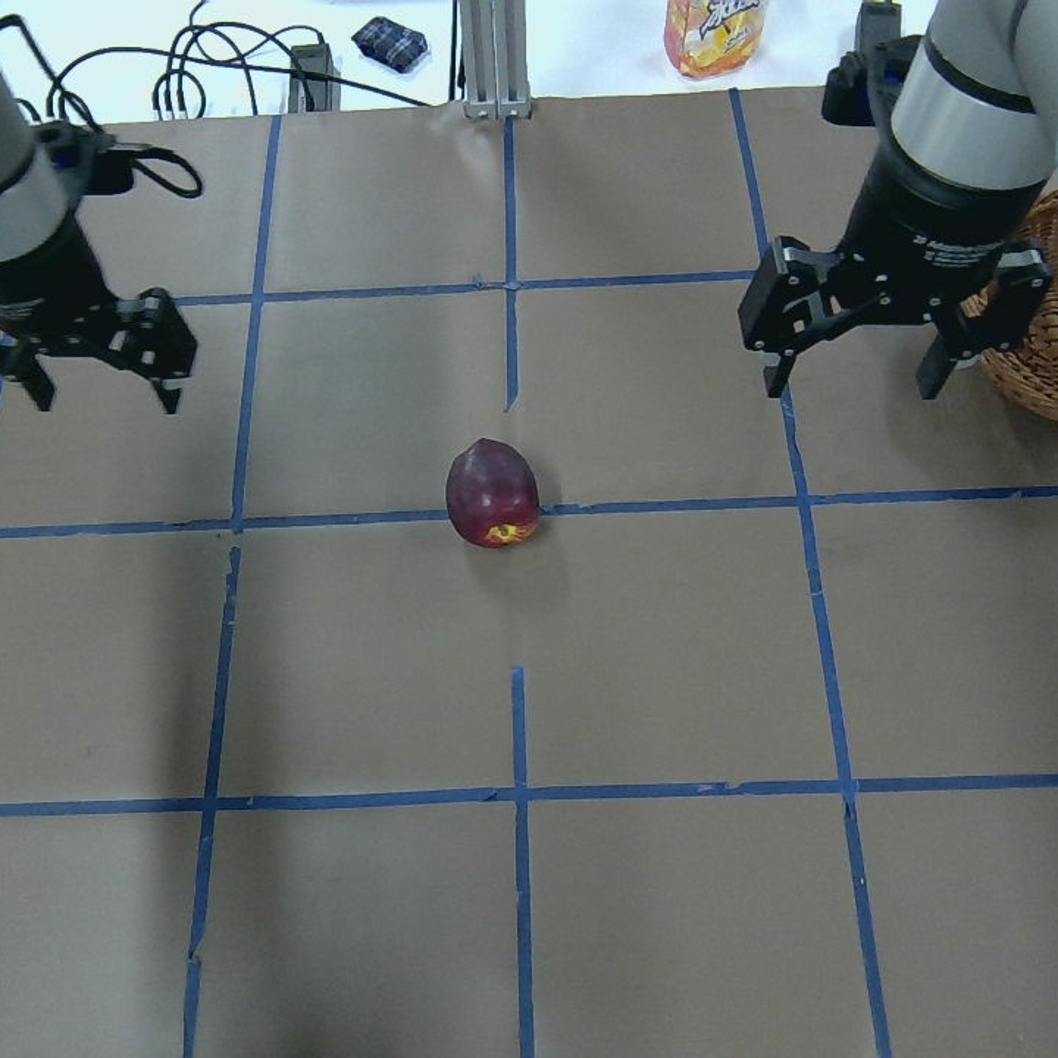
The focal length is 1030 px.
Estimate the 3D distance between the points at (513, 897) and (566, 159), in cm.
71.0
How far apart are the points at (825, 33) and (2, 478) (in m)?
1.030
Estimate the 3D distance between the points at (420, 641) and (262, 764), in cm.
15.7
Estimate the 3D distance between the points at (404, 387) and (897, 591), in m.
0.461
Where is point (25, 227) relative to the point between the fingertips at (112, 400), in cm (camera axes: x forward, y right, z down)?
-17.4, 1.8, -7.1
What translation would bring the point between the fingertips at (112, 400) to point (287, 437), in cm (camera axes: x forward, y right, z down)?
20.7, 8.2, 0.8
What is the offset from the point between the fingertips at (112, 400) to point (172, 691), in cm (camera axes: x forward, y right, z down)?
10.8, 0.9, 22.3
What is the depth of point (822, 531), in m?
0.863
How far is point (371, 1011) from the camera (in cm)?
72.9
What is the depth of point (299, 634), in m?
0.850
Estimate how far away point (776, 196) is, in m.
1.006
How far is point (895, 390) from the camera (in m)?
0.910
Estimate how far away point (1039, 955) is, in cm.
72.1
